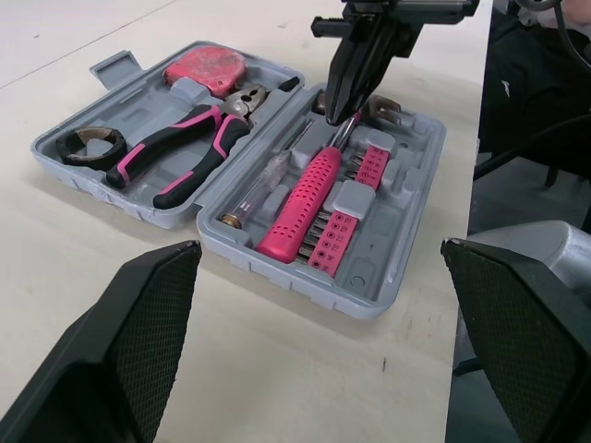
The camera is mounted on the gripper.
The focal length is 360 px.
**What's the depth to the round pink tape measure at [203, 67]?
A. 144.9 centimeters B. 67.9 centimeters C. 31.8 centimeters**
C

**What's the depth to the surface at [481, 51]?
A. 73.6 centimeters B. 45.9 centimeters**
B

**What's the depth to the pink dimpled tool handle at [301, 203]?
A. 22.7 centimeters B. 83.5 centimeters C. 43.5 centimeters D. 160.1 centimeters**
A

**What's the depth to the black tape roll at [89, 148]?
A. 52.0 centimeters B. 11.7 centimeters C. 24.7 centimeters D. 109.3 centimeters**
C

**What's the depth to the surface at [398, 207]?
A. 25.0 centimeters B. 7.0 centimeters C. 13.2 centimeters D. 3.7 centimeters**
A

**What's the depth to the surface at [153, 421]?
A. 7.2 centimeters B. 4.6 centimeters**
A

